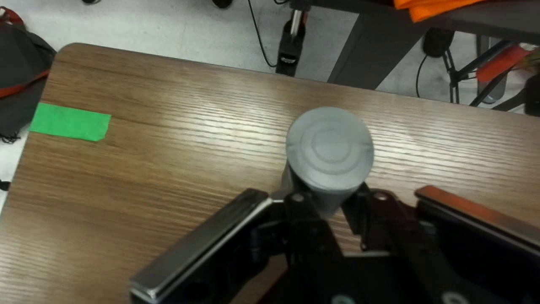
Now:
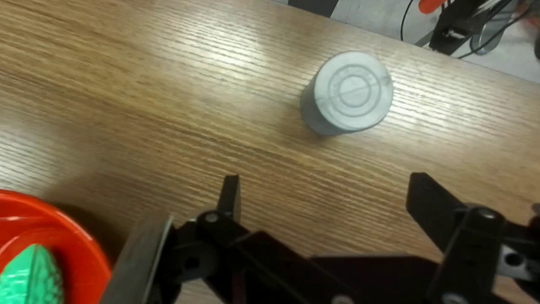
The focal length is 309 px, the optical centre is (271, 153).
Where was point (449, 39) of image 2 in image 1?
[537, 109]
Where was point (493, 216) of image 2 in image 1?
on the gripper
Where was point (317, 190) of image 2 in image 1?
hidden
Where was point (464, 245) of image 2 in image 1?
on the gripper
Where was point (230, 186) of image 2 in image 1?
on the gripper
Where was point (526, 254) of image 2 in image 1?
on the gripper
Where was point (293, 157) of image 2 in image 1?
hidden
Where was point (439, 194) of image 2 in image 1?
on the gripper
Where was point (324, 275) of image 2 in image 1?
on the gripper
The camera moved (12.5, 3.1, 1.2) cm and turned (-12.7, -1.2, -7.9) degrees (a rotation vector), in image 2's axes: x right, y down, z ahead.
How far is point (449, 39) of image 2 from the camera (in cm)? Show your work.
In image 1: (537, 109)
Lens distortion: small
With the camera's turn undone = (537, 109) rotated by (12.7, 1.2, 7.9) degrees = (570, 75)
Disparity in x = 570 - 449 = 121 px
Pixels from centre = 570 - 271 = 299 px
Depth = (focal length × move right - pixels from centre × move ahead) / disparity = (309 × 12.5 - 299 × 1.2) / 121 = (3862.5 - 358.8) / 121 = 3503.7 / 121 = 29.0 cm
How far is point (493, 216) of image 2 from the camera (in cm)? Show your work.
In image 1: it moves with the camera, so can't triangulate
Depth ≈ 11.6 cm
